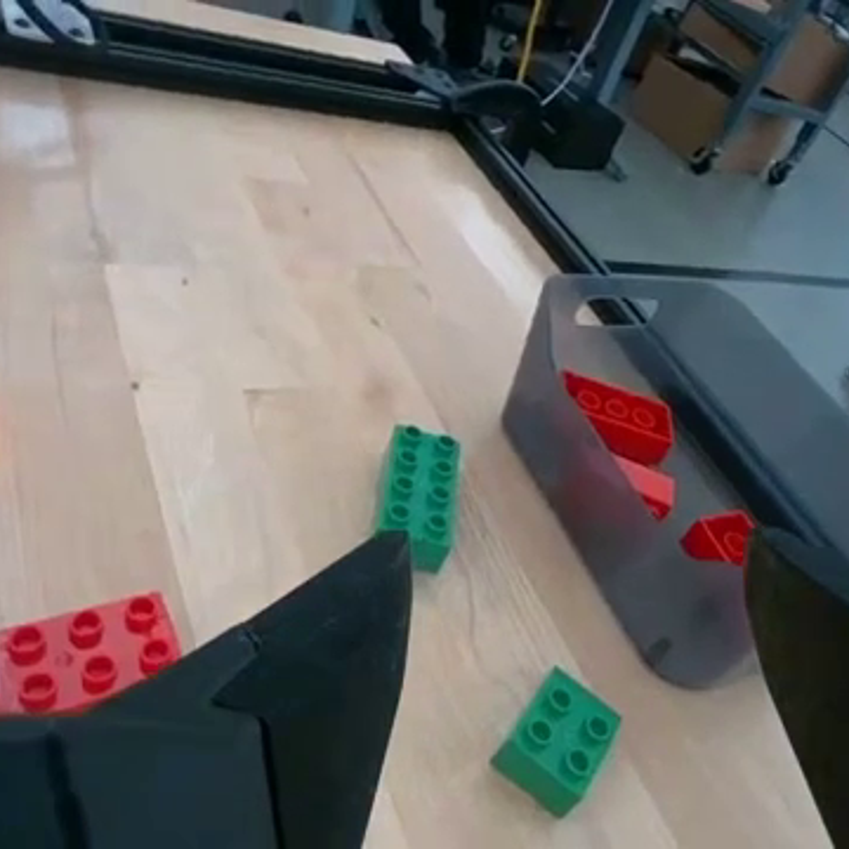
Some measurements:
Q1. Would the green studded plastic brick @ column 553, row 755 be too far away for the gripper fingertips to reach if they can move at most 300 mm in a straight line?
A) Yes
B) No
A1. B)

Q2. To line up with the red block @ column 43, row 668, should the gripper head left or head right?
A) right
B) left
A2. B)

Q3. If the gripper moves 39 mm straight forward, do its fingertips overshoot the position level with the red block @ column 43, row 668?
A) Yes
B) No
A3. B)

